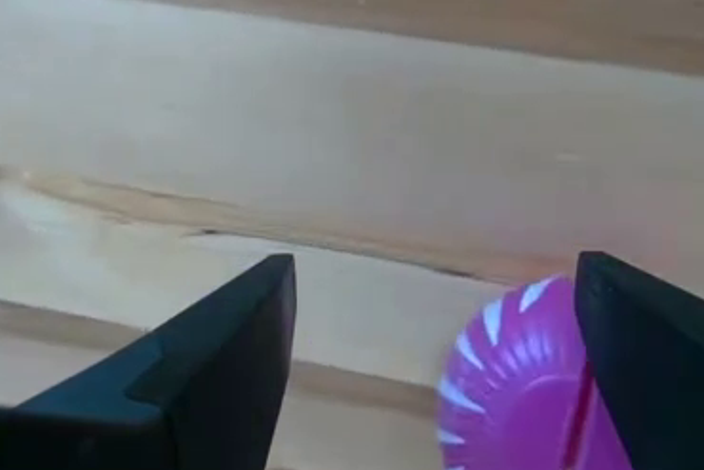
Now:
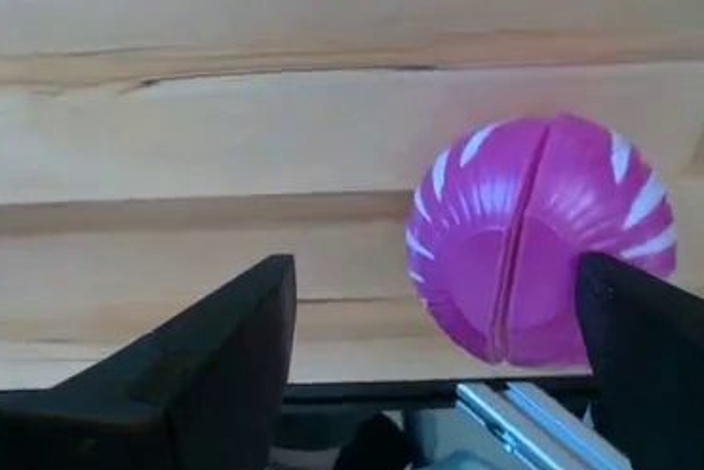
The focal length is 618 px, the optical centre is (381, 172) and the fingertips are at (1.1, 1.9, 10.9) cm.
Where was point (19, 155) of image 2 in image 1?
[73, 267]
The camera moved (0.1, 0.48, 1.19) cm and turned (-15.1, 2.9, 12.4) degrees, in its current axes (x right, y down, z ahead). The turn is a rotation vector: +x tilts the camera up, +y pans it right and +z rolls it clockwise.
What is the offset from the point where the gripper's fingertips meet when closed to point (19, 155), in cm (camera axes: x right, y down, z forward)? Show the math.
In image 1: (73, 267)
Lens distortion: small
With the camera's turn undone = (73, 267) rotated by (15.1, -2.9, -12.4) degrees = (50, 173)
Parallax in x = 50 - 19 = 31 px
Pixels from centre = 50 - 381 = -331 px
Depth = (focal length × move right - pixels from centre × move ahead) / parallax = (618 × 0.1 - (-331) × 1.19) / 31 = (61.8 - (-393.89)) / 31 = 455.69 / 31 = 14.7 cm
Right of the camera = (x - centre x) × depth / focal length = (19 - 381) × 14.7 / 618 = -8.6 cm
Down from the camera = (y - centre y) × depth / focal length = (155 - 172) × 14.7 / 618 = -0.4 cm
Offset = (right, down, depth) - fingertips = (-8.6, -0.4, 14.7) - (1.1, 1.9, 10.9) = (-9.7, -2.3, 3.8) cm
Would the fingertips close on that exact spot? no
